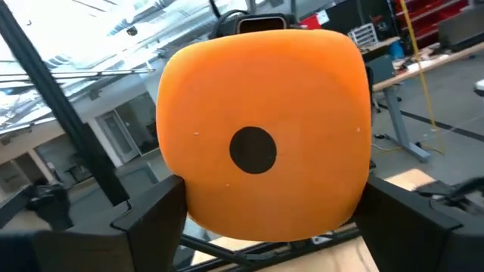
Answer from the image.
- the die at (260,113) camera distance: 8.2cm.
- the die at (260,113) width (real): 7.5cm.
